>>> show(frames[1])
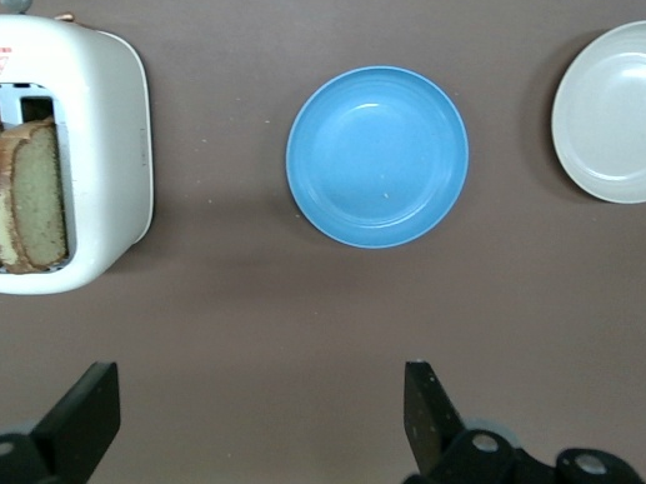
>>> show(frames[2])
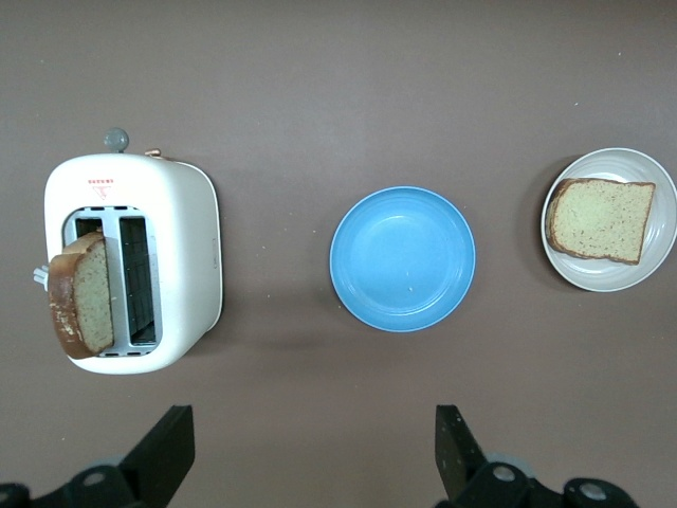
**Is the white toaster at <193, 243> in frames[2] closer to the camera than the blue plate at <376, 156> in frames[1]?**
yes

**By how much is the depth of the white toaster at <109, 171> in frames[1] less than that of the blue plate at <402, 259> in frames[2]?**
6.8 inches

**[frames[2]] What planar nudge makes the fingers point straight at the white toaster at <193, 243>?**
5.9 inches to the left and 2.1 inches up

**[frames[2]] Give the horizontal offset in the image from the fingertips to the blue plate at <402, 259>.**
3.7 inches to the right

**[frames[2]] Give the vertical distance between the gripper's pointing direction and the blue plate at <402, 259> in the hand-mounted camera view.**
1.0 inches up

